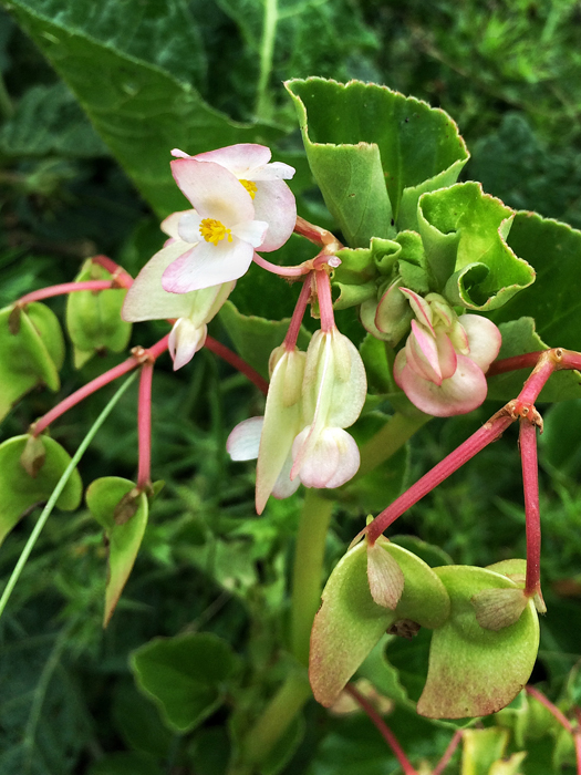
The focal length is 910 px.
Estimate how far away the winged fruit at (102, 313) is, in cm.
20.2
